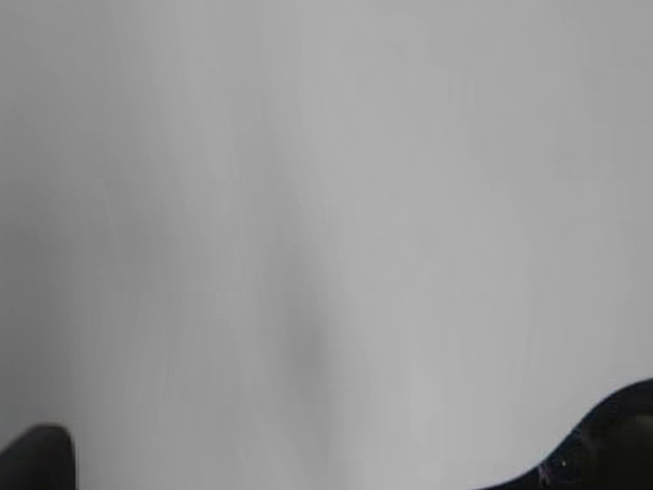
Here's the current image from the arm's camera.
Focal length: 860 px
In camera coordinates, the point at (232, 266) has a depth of 314 mm.
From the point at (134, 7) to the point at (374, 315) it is 147 mm.
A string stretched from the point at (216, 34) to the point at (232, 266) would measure 89 mm.
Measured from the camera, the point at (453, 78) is 324 mm away.
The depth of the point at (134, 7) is 328 mm.
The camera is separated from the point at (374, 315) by 311 mm.
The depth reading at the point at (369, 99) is 323 mm.
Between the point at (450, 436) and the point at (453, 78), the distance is 132 mm.
